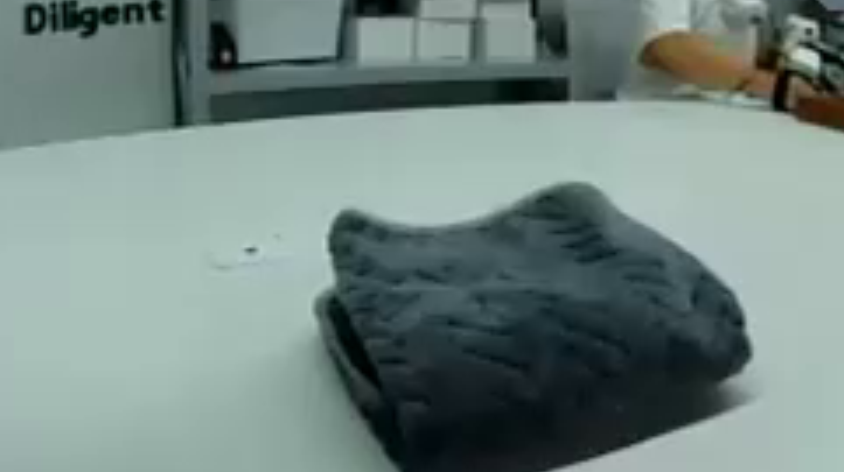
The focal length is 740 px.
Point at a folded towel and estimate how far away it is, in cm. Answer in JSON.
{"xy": [527, 326], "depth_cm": 32.5}
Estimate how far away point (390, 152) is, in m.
0.905
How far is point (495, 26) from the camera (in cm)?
276.2
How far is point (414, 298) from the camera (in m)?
0.336
